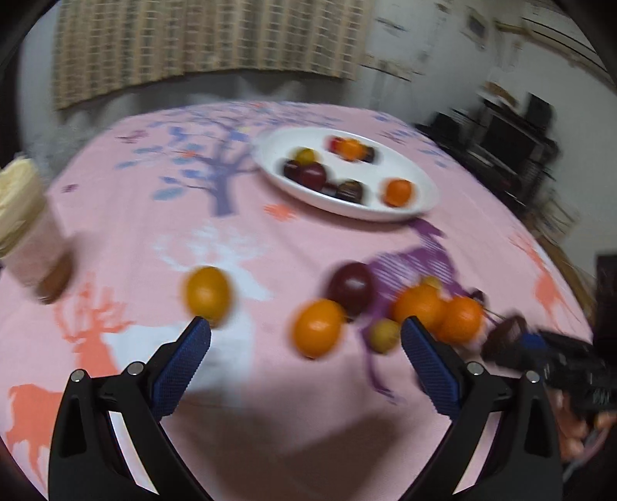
From the spot at pixel <397, 439> to the orange at <317, 328> it is 3.8 in.
The distance from the spot at pixel <358, 429> to the spot at pixel <262, 382> is 2.7 in.
A straight line from the spot at pixel <225, 251> to the spot at pixel <313, 351> would be 4.6 in long.
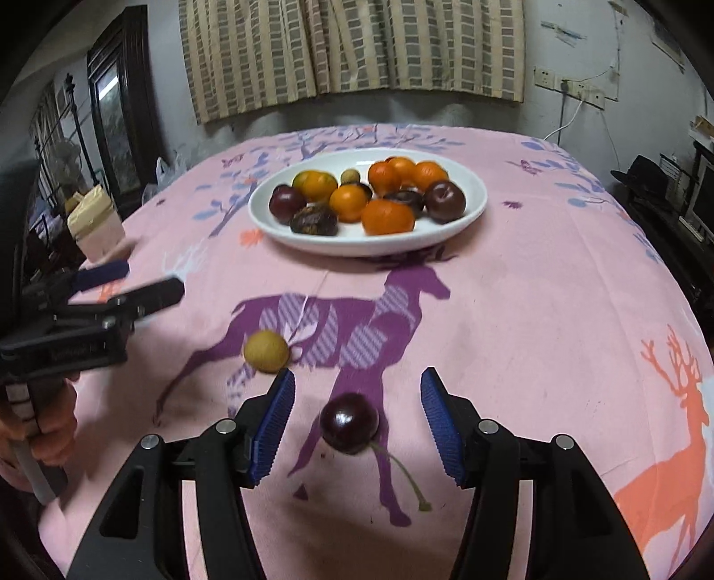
From the spot at pixel <368, 175> to the spot at pixel <170, 131> it is 63.5 in.
The distance from the cherry at <348, 423> to the spot at pixel <534, 286> is 6.7 in.
A straight line from the spot at pixel <549, 387> to the spot at pixel <257, 474> would be 6.1 in long.
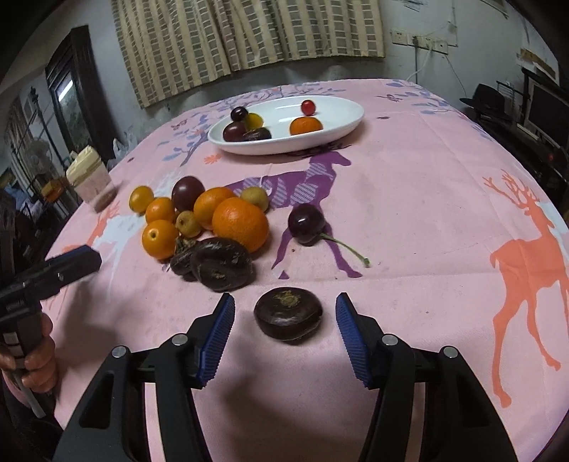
From the cherry at <306, 222> to the spot at pixel <197, 101> it is 52.0 in.
The distance from the spot at pixel <397, 293> to the dark flat fruit at <288, 313> is 2.8 in.
A straight line from the spot at pixel <236, 176> to the spot at pixel <148, 176> would be 8.5 in long.
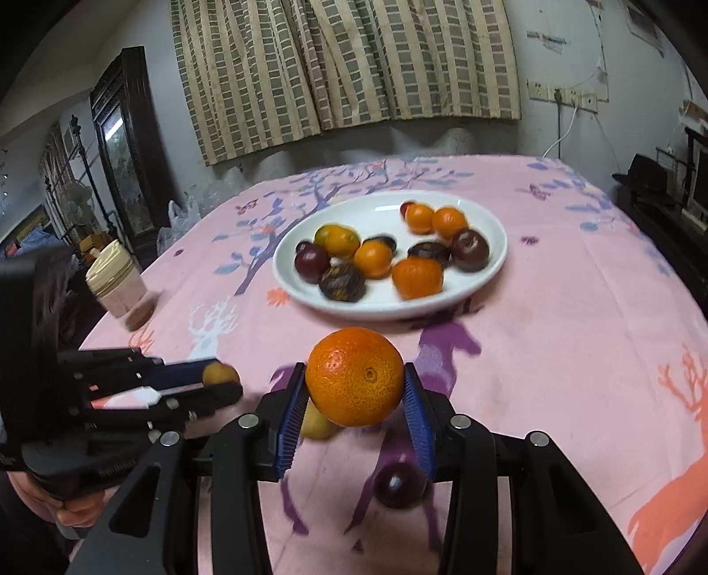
From the spot at pixel <458, 102> to the spot at pixel <540, 182> it is 19.4 in.
The distance from the spot at pixel <336, 243> to the spot at pixel <369, 364> is 7.3 in.
A straight line from the spot at pixel <154, 158> to the spot at pixel <267, 273> would be 59.7 in long.
